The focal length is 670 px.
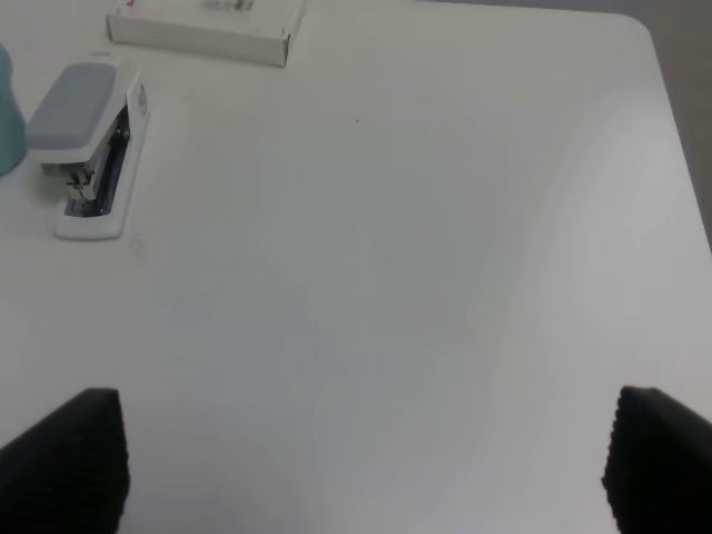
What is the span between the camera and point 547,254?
0.456 meters

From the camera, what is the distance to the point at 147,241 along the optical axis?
0.451 m

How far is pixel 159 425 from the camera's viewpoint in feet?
1.223

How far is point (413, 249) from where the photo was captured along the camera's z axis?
45.5 centimetres

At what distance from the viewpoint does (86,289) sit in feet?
1.399

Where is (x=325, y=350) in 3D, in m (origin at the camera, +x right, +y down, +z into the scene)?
(-0.017, 0.048, 0.403)

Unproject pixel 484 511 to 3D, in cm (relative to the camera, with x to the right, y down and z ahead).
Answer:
(6.8, 12.4, 34.9)

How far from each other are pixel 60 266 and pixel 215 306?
10.7cm

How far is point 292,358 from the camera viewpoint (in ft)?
1.310

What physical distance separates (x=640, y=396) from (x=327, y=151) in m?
0.418

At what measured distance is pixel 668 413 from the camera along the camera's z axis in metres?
0.107

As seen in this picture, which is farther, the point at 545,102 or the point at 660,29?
the point at 660,29

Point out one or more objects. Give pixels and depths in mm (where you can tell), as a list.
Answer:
- teal sharpener [6,111]
- stapler [88,148]: 408 mm

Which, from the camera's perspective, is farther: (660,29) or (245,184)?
(660,29)

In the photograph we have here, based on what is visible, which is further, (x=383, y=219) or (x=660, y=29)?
(x=660, y=29)

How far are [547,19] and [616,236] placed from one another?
0.874 feet

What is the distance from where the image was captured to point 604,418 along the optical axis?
383 mm

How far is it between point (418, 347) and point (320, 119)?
21.8 cm
